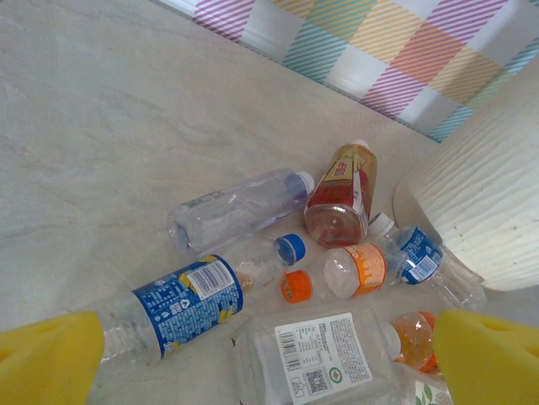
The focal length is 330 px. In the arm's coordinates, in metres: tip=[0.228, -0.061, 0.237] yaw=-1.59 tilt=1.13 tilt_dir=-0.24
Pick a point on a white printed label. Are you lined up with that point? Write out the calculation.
White printed label: at (324, 363)
Where the gripper would land if lowered vertically: (147, 401)
Gap right in the image ≈ 0.133 m
Gap up in the image ≈ 0.029 m
Image right, in the arm's axes = (cos(yaw), sin(yaw)) = (cos(-1.59), sin(-1.59)) = (-0.019, -1.000)
Image up, in the arm's axes = (-sin(yaw), cos(yaw)) = (1.000, -0.019)
Move = gap right * image right + gap up * image up = 0.133 * (-0.019, -1.000) + 0.029 * (1.000, -0.019) = (0.026, -0.134) m
New position = tip + move = (0.228, -0.061) + (0.026, -0.134) = (0.254, -0.195) m
Length of the move = sqrt(0.026^2 + (-0.134)^2) = 0.136 m
Lined up (within 0.02 m)? 0.136 >= 0.02, so no
